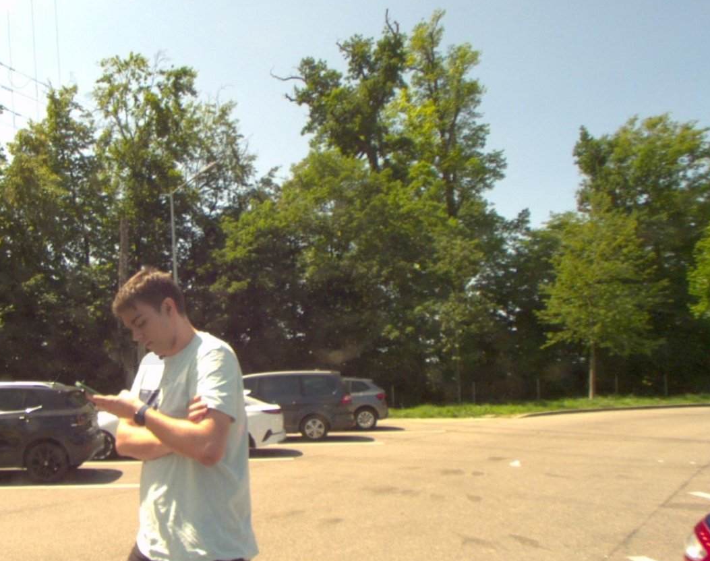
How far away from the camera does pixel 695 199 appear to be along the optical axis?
47.0 metres

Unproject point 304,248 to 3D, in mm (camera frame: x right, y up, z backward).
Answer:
(-2689, 1589, -31584)

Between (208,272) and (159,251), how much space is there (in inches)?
121

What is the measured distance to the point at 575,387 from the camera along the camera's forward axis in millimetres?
39253

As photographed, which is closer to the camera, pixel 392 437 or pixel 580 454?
pixel 580 454

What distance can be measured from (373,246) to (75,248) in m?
14.2

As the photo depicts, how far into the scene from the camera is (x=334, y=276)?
27370mm

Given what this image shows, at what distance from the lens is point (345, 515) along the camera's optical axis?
7.29 meters

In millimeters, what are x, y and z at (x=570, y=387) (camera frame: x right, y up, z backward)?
(11432, -6254, -38801)

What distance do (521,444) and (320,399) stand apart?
4593 mm

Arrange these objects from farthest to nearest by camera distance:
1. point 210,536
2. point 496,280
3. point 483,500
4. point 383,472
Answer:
1. point 496,280
2. point 383,472
3. point 483,500
4. point 210,536

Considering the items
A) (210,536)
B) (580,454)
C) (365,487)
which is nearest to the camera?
(210,536)

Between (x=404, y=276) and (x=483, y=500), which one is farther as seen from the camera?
(x=404, y=276)

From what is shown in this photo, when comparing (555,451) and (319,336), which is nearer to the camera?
(555,451)

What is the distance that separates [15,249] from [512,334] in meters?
28.0

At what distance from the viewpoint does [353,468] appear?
35.9ft

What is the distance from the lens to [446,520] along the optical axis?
717 cm

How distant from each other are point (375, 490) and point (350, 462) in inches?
114

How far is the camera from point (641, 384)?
145 feet

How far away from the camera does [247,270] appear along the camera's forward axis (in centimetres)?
2746

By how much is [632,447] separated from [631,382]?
1147 inches

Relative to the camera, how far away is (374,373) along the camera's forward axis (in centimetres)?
3077

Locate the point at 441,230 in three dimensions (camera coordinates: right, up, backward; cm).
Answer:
(370, 225, -3293)
